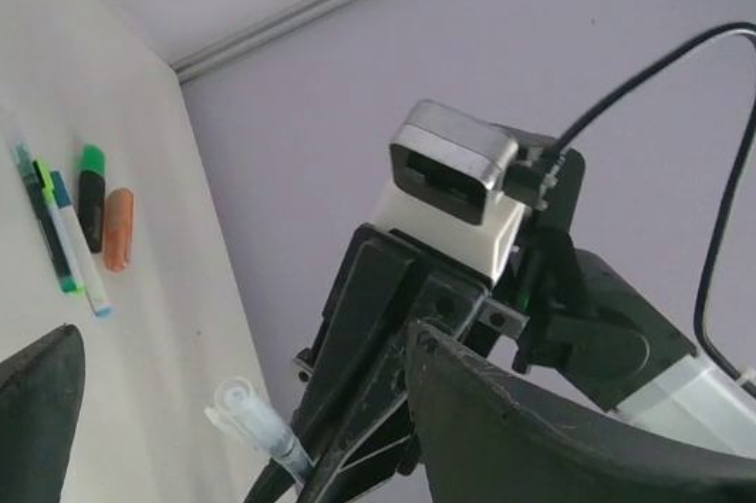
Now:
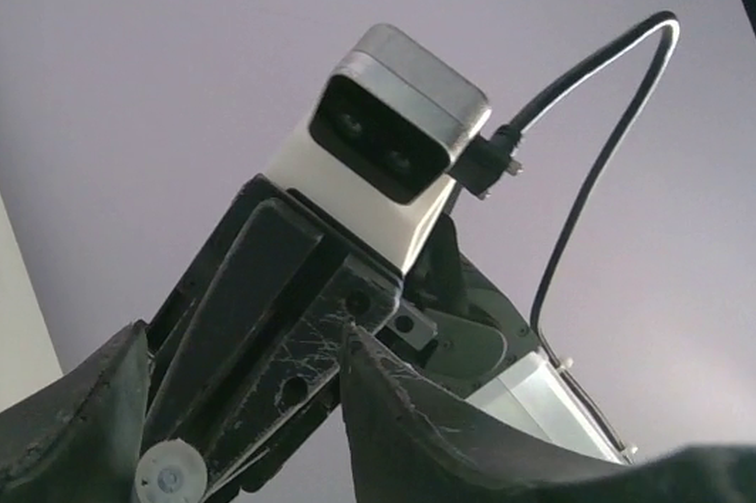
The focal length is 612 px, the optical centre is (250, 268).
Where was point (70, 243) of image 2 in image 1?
[285, 306]
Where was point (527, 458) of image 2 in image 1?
on the gripper
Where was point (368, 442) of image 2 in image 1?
on the gripper
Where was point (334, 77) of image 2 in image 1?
moved
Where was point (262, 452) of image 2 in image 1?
moved
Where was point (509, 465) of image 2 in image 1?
on the gripper
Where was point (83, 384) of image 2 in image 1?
on the gripper
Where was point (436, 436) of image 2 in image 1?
on the gripper
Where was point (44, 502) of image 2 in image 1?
on the gripper
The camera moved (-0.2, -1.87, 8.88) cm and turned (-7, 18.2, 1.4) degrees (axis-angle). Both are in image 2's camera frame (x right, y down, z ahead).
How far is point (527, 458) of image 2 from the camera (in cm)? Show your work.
In image 1: it moves with the camera, so can't triangulate
Estimated depth ~ 7.1 cm
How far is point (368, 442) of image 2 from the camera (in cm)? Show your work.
In image 1: it moves with the camera, so can't triangulate
Estimated depth ~ 11.9 cm
